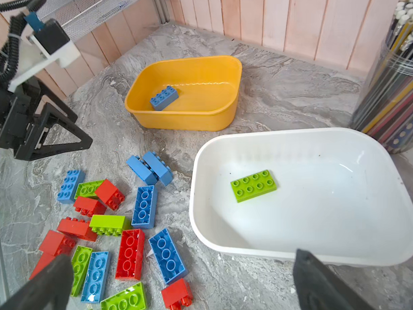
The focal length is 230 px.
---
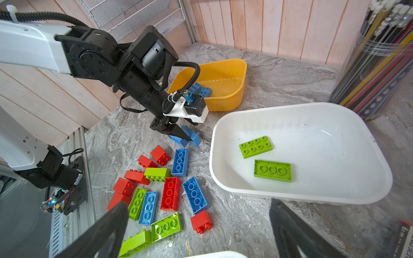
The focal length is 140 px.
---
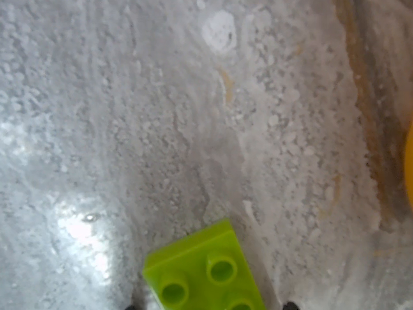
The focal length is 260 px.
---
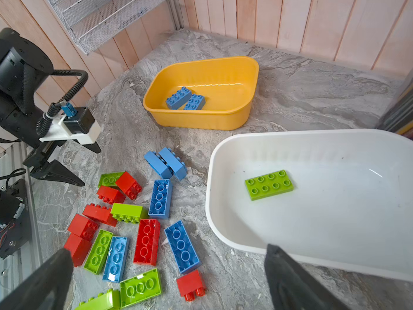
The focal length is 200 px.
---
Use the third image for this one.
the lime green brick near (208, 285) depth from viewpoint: 82 mm.
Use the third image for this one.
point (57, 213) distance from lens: 84 mm.
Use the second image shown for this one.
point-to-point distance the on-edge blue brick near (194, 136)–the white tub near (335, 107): 285 mm.
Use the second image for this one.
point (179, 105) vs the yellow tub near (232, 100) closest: Point (179, 105).
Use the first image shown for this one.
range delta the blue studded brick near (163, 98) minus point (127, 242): 163 mm.
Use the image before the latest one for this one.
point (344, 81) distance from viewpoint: 84 mm.
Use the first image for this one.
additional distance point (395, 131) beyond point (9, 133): 119 mm.
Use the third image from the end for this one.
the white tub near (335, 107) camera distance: 255 mm.
